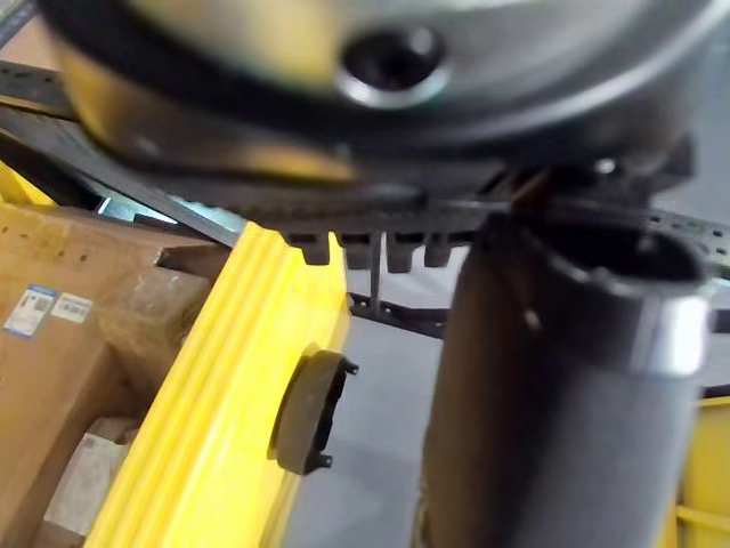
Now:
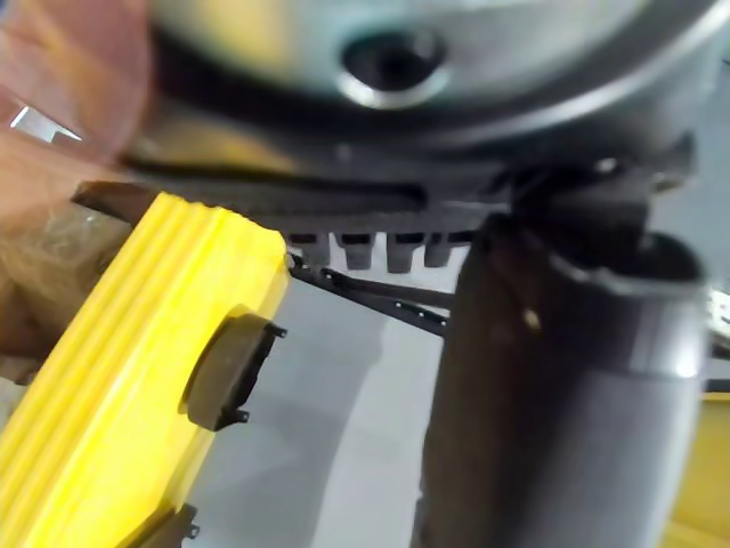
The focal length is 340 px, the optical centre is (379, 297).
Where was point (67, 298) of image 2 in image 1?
[158, 354]
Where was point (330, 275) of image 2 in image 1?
[388, 309]
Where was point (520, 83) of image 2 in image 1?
moved
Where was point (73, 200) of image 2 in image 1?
[158, 265]
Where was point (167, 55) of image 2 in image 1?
on the gripper
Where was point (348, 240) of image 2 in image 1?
on the gripper
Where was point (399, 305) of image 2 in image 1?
hidden
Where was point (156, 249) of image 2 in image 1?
[238, 287]
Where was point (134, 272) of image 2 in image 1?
[219, 312]
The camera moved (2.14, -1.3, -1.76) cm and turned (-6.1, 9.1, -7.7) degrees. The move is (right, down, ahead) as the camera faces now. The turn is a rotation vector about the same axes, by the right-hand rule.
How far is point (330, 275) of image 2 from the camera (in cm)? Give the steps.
Same point in image 1: (388, 309)
Lens distortion: small
Without the rotation = (388, 309) rotated by (6.1, -9.1, 7.7) degrees = (335, 270)
Shift in x = 335 - 330 = 5 px, too small to triangulate
Estimated depth ≈ 73.2 cm
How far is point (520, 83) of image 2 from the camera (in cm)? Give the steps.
Same point in image 1: it moved, so can't triangulate
Estimated depth ≈ 4.4 cm
